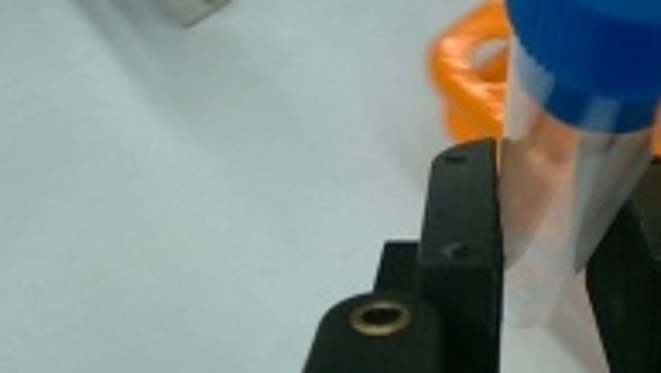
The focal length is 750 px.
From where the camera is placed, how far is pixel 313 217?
0.269 meters

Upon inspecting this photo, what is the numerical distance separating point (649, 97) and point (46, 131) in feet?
0.977

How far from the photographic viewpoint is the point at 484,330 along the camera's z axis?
0.242 feet

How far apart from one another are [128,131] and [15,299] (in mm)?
71

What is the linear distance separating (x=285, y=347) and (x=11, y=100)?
0.163 metres

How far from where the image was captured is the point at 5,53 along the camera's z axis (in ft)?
1.117

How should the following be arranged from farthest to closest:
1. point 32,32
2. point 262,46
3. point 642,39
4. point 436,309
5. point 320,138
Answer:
1. point 32,32
2. point 262,46
3. point 320,138
4. point 436,309
5. point 642,39

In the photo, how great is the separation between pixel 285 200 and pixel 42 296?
0.292 ft

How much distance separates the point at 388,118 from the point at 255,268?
2.86 inches

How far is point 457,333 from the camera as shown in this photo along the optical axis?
0.245 feet

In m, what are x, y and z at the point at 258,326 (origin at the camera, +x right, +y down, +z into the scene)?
(-0.022, 0.046, 0.255)

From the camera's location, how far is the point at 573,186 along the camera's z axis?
0.066 m

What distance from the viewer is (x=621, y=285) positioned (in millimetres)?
79

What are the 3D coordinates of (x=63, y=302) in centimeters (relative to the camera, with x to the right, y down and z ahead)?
(-8.9, 3.9, 27.8)

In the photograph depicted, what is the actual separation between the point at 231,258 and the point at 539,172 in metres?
0.211

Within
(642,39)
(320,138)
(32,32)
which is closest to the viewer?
(642,39)

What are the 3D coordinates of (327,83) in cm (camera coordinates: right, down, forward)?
(0.0, -4.0, 29.4)

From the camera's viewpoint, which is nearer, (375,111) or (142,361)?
(142,361)

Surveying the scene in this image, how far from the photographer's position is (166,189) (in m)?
0.289

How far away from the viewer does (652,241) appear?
0.234 feet

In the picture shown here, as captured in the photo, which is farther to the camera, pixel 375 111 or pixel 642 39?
pixel 375 111

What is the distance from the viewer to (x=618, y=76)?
0.152ft
